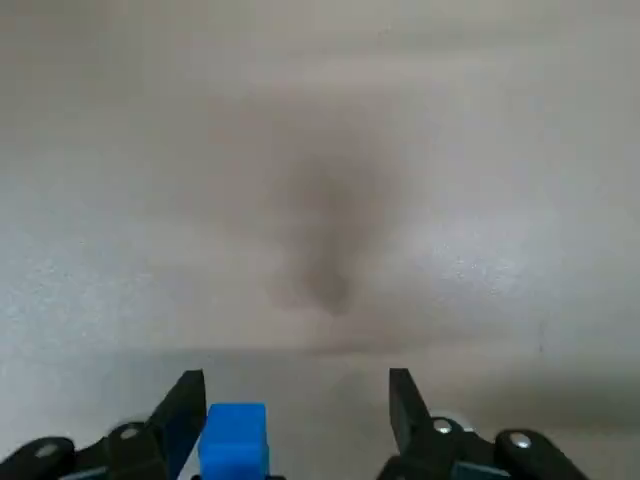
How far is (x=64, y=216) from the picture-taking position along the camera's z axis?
0.527 ft

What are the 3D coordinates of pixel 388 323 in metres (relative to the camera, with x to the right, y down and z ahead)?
(0.031, 0.037, 0.176)

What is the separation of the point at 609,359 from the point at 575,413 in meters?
0.034

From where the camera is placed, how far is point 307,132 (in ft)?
0.488

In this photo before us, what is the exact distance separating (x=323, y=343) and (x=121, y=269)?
3.77 inches

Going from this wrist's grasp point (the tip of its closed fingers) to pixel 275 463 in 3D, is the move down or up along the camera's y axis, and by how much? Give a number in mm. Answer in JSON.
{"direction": "down", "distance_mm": 63}

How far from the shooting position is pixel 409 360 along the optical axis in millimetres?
183

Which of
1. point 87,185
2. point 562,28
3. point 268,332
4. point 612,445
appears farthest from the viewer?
point 612,445

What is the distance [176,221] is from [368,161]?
0.083m

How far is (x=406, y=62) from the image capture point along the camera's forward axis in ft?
0.460

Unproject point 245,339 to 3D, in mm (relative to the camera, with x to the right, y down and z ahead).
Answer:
(-35, 45, 179)

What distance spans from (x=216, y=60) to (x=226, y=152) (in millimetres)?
33

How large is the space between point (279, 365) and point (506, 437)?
111mm

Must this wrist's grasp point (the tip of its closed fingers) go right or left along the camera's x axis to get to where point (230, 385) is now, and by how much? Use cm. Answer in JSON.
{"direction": "left", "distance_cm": 3.6}

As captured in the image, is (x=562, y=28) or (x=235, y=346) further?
(x=235, y=346)

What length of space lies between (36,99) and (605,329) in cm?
25.8

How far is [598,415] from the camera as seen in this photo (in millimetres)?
193

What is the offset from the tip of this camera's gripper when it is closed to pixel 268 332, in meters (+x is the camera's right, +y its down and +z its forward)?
(-0.016, -0.013, 0.022)

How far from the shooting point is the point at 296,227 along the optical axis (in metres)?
0.161

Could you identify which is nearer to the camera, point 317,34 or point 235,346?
point 317,34

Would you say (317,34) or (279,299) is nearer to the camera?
(317,34)

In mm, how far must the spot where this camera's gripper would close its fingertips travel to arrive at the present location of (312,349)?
26

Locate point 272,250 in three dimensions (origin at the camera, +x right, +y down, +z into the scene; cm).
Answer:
(-2.1, 0.4, 16.5)

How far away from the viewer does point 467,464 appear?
0.300 feet

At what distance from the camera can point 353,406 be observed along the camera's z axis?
19.2 cm

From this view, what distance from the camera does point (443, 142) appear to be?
149 millimetres

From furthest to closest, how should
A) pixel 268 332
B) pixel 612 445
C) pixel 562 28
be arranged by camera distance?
pixel 612 445, pixel 268 332, pixel 562 28
